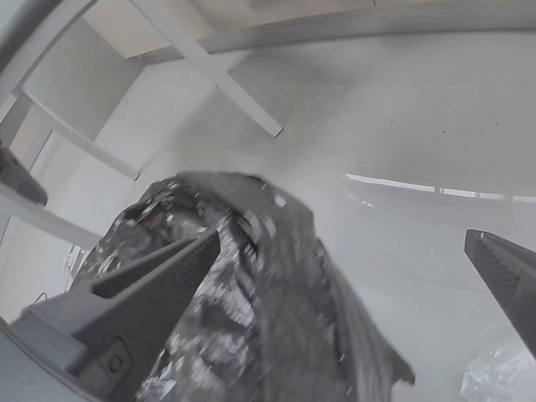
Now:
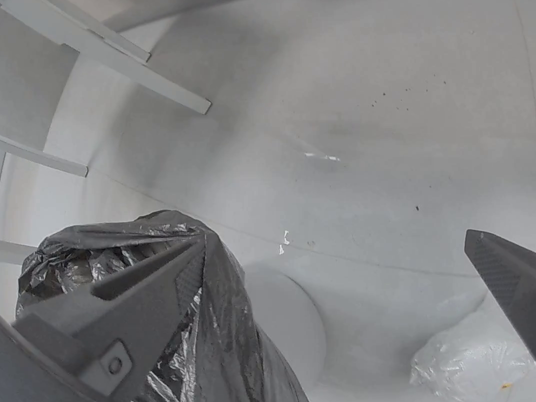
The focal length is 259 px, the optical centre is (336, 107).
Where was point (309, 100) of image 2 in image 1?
[377, 133]
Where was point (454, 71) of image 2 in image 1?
[505, 115]
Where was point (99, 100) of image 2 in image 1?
[161, 113]
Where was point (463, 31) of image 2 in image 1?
[512, 83]
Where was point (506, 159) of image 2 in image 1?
out of view
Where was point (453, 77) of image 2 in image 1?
[504, 121]
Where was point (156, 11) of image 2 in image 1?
[230, 44]
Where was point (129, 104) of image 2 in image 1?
[194, 120]
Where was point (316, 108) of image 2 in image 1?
[383, 140]
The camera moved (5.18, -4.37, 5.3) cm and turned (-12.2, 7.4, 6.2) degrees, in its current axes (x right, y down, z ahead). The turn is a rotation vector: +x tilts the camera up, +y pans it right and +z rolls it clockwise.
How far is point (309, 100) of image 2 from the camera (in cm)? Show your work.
In image 1: (377, 133)
Lens distortion: small
Without the rotation = (377, 133) rotated by (12.2, -7.4, -6.2) degrees = (343, 75)
Shift in x = 343 - 309 = 34 px
Pixels from centre = 343 - 336 = 7 px
Depth = (focal length * move right - pixels from centre * move ahead) / shift = (259 * 5.18 - 7 * 5.3) / 34 = (1341.62 - 37.1) / 34 = 1304.52 / 34 = 38.4 cm
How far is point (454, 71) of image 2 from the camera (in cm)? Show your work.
In image 1: (505, 115)
Lens distortion: too large to triangulate
Estimated depth: about 32.8 cm
